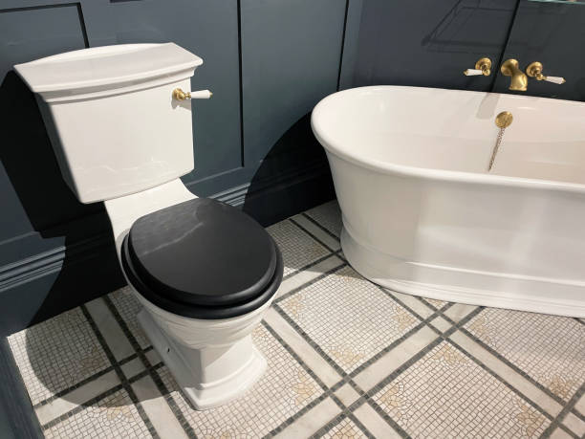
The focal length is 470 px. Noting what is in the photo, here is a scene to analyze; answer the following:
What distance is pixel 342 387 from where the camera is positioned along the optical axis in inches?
57.0

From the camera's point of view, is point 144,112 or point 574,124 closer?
point 144,112

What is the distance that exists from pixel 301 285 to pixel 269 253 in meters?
0.58

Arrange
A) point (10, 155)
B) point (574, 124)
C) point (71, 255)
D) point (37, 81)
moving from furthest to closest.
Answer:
point (574, 124) > point (71, 255) > point (10, 155) > point (37, 81)

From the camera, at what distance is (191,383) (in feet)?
4.60

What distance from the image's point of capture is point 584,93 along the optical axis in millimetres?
1996

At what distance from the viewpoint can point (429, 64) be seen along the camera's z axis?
6.75 ft

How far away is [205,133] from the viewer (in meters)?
1.72

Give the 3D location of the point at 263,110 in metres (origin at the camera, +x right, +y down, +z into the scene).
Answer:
(-0.11, -0.43, 1.84)

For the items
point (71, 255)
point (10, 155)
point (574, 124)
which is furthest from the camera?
point (574, 124)

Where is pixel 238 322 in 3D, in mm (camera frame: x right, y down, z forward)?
(-134, 257, 1173)

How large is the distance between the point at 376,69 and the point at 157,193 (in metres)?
1.16

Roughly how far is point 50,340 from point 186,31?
3.62ft

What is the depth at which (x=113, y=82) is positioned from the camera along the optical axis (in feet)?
3.94

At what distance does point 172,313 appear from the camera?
1.14 m

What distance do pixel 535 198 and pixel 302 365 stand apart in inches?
35.5

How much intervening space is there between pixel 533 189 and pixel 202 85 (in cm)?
113

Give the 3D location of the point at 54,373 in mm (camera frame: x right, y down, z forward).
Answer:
(-738, 478, 1463)

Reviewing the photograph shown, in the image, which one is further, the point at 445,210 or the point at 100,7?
the point at 445,210

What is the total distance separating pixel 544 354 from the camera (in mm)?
1572

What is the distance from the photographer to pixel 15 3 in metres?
1.17

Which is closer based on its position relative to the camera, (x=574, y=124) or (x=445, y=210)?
(x=445, y=210)

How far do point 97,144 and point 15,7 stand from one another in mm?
380
